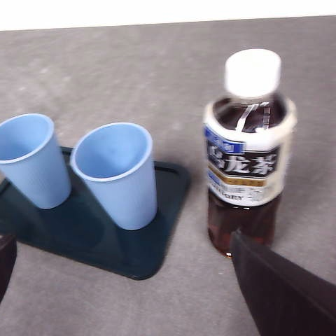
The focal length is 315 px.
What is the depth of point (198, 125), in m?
0.462
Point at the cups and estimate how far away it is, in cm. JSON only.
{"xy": [26, 161], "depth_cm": 34.2}
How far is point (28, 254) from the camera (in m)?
0.380
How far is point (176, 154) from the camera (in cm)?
43.4
